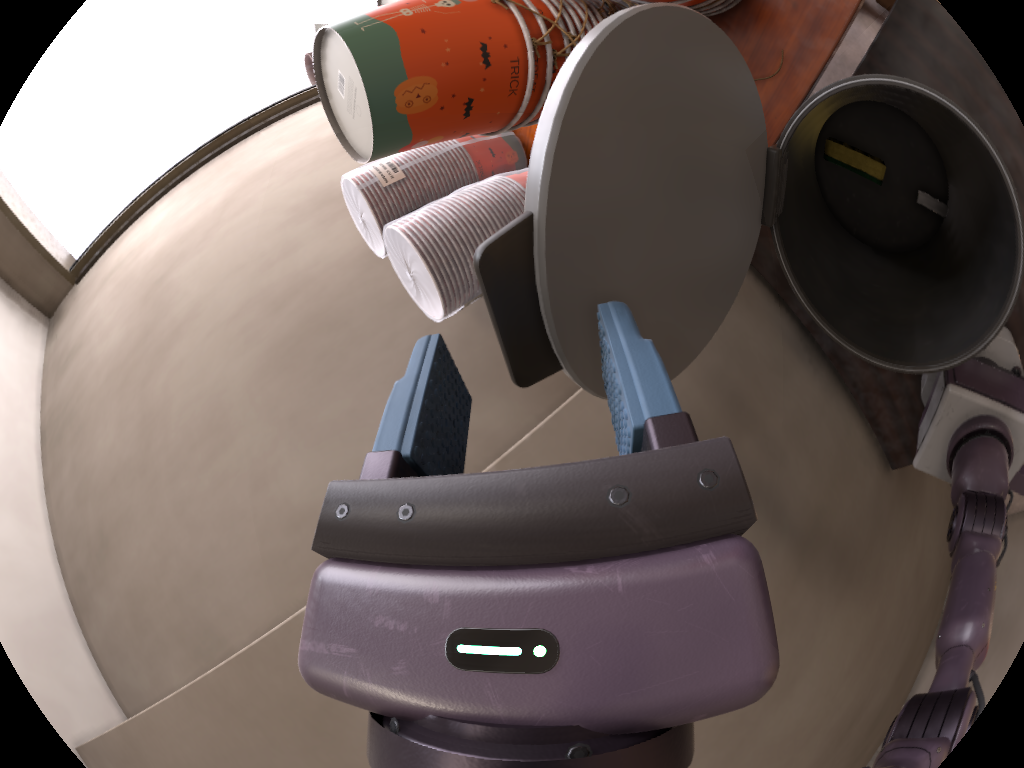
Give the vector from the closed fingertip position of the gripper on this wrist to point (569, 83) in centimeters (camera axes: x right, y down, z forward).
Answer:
(1.3, -8.9, -4.8)

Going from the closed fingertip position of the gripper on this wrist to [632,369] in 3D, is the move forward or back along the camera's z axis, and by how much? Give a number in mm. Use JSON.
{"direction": "back", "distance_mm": 43}

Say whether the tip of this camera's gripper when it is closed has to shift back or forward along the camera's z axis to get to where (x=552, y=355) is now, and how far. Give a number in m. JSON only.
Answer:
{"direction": "forward", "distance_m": 0.022}

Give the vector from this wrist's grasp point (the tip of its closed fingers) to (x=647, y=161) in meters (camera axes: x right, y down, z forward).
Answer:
(0.051, -0.084, -0.013)

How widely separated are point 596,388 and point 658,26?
7.24 inches

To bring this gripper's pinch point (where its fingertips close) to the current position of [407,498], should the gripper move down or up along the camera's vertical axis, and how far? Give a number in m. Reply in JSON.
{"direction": "down", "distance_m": 0.035}

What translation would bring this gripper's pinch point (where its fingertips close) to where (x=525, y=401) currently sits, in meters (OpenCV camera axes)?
(0.023, 0.048, 0.601)

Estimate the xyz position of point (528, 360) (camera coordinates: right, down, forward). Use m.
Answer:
(0.007, -0.010, 0.145)

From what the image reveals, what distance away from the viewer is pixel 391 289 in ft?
2.627

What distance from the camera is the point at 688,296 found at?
19.5cm

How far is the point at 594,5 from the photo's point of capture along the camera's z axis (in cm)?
20.1

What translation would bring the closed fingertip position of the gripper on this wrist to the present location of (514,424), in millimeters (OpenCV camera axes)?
(-1, 94, 580)

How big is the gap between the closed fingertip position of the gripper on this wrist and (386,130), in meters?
0.227

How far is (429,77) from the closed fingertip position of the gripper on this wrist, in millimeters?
236

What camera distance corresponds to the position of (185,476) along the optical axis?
56.5 cm

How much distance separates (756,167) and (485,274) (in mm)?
233

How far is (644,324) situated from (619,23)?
149 millimetres

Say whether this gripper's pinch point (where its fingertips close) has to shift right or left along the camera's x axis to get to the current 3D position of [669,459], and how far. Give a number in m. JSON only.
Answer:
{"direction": "right", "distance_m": 0.025}

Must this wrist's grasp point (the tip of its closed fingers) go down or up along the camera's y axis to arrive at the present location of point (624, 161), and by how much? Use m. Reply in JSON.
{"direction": "up", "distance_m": 0.077}

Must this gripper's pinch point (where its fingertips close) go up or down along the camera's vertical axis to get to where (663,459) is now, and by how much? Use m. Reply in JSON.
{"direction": "down", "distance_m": 0.025}
